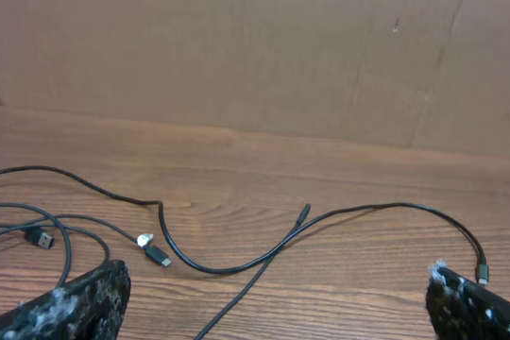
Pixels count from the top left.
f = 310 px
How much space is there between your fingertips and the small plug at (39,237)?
12.6 inches
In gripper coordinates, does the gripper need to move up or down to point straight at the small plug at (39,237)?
down
